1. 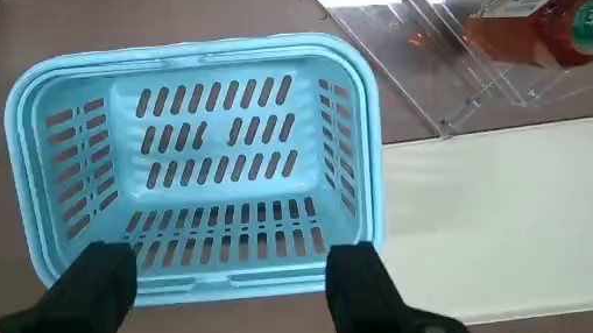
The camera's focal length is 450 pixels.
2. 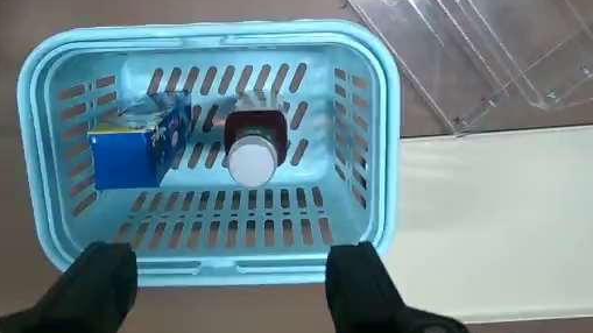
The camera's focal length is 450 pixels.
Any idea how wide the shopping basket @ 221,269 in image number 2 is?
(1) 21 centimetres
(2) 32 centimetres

(2) 32 centimetres

